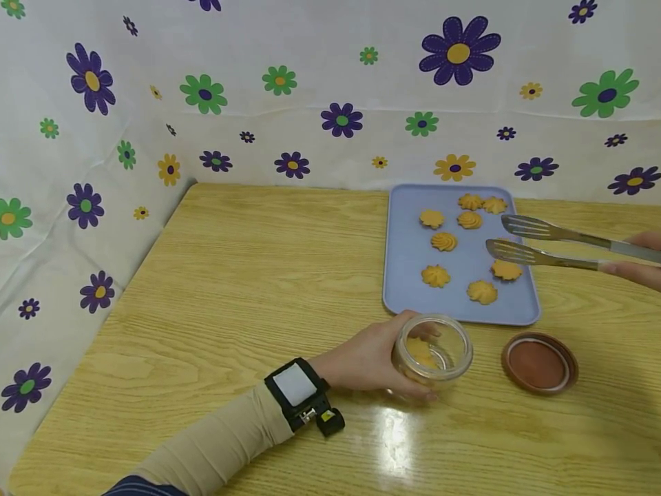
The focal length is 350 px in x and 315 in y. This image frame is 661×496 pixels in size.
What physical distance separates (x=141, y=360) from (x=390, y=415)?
0.35 m

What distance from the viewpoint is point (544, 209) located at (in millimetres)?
636

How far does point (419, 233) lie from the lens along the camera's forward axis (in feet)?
1.99

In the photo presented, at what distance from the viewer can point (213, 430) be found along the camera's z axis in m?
0.34

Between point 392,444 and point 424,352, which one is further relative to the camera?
point 424,352

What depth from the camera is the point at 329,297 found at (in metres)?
0.55

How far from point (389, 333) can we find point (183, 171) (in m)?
0.57

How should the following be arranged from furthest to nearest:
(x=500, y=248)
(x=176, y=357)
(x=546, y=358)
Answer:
(x=176, y=357) > (x=546, y=358) > (x=500, y=248)

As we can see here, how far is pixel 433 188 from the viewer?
0.67 meters

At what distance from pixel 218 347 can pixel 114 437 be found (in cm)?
16.6

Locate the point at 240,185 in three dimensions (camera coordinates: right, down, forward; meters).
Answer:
(-0.188, -0.145, 0.738)

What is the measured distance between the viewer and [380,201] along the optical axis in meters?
0.66

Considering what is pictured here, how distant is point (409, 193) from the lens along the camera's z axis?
66.2 cm

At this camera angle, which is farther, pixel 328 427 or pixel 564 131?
pixel 564 131

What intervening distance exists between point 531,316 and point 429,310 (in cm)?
14.0

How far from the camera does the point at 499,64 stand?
0.48 meters

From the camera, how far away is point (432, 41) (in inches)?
18.38

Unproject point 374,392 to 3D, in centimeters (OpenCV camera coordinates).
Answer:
(5.7, 20.6, 45.3)

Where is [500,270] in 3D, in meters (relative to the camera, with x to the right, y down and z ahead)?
(0.259, 0.037, 0.534)

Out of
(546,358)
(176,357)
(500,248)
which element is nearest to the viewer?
(500,248)

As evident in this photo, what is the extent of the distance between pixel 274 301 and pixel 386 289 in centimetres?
17.5

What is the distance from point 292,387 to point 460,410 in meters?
0.22

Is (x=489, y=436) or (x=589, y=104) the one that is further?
(x=589, y=104)
